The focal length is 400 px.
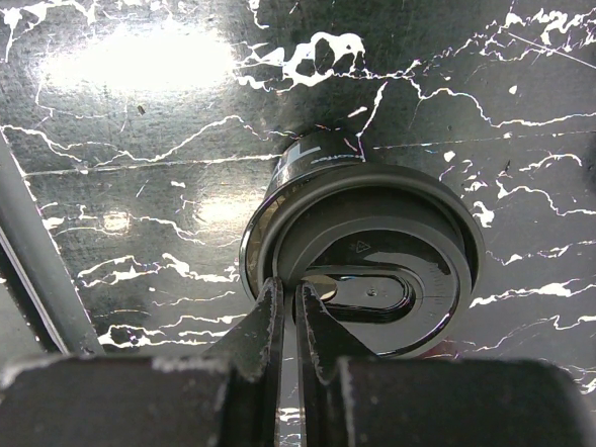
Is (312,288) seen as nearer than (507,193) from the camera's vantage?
Yes

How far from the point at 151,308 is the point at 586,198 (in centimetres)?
31.5

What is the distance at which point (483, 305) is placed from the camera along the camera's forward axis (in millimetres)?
311

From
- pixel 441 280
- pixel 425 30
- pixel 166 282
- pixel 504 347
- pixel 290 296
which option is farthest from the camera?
pixel 504 347

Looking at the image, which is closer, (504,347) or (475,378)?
(475,378)

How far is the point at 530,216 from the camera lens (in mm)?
271

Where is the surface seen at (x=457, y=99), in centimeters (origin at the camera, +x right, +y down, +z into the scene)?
(9.1, -7.1, 22.8)

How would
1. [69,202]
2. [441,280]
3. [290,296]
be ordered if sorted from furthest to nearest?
[69,202] → [441,280] → [290,296]

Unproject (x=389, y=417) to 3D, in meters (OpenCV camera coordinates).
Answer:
(0.007, 0.015, 0.031)

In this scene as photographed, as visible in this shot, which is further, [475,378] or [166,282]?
[166,282]

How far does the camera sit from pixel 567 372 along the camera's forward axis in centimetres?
35.9

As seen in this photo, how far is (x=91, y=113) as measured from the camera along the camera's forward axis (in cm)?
21.8

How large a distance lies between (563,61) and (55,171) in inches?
11.70

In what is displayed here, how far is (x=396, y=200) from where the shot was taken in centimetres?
13.4

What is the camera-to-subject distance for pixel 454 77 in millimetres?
221

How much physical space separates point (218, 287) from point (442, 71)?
0.200 m

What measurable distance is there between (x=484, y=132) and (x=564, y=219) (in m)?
0.097

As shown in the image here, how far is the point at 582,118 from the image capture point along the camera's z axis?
0.238 m

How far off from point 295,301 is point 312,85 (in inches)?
5.63

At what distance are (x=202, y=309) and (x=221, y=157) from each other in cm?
12.2

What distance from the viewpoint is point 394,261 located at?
140 mm

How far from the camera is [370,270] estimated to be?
0.464 feet

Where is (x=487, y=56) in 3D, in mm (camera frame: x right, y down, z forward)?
(103, -91, 217)
